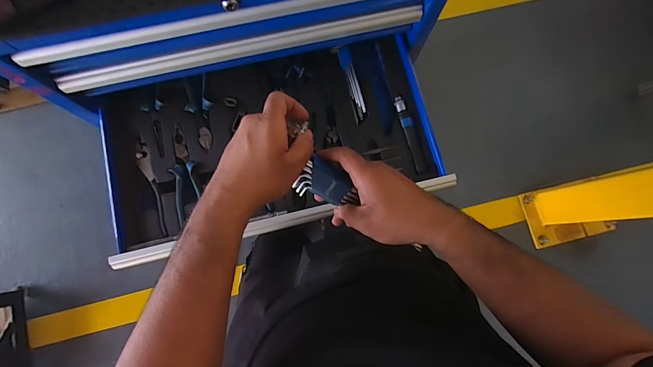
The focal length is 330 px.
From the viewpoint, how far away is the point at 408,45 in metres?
0.647

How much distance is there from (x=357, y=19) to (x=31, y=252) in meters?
1.514

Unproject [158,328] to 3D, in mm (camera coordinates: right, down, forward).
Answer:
(-141, 121, 275)

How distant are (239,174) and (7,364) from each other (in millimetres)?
1416

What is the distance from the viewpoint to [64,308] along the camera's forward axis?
1252 millimetres

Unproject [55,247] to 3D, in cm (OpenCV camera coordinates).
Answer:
(-106.2, 24.9, 128.7)

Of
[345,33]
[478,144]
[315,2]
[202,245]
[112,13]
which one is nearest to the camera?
[202,245]

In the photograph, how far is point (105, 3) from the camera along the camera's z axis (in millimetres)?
407

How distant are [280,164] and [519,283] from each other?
0.852 ft

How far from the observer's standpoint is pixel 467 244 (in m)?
0.316

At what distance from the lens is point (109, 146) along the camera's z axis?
0.609 m

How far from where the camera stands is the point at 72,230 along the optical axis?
1.302 m

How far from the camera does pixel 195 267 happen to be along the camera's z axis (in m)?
0.292

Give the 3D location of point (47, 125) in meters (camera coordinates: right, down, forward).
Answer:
(-1.180, -0.245, 1.389)

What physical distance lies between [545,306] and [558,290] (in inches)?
0.77

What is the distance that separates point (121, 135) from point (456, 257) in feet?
2.008

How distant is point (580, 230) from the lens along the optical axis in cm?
131.1

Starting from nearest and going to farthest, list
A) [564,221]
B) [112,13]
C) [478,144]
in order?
[112,13]
[564,221]
[478,144]

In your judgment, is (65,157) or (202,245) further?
(65,157)

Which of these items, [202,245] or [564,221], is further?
[564,221]

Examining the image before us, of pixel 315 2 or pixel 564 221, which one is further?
pixel 564 221

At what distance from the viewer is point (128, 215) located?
1.889ft

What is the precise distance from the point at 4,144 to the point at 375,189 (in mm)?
1777
